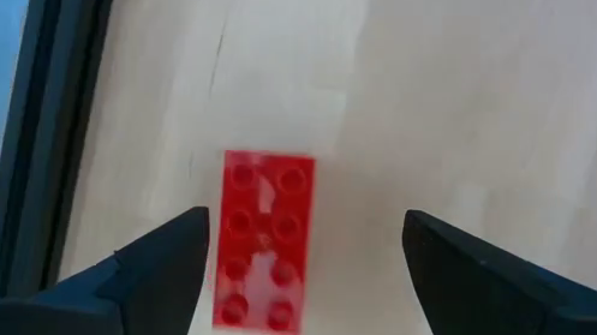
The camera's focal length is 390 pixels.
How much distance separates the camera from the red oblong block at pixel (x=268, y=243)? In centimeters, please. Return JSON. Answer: {"value_cm": 13.3}
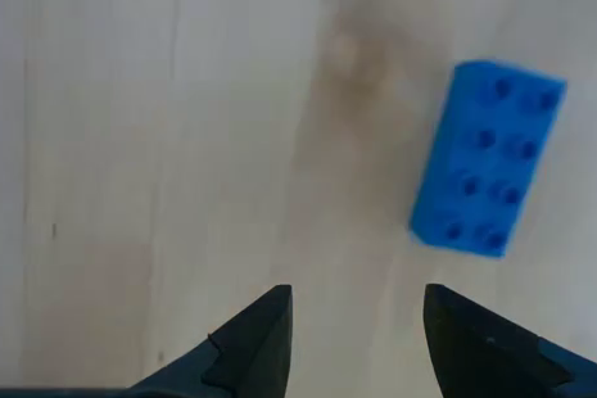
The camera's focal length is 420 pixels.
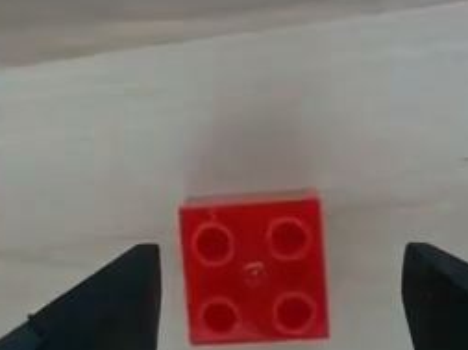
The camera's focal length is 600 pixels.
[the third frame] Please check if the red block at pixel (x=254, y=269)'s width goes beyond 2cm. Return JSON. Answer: {"value": true}
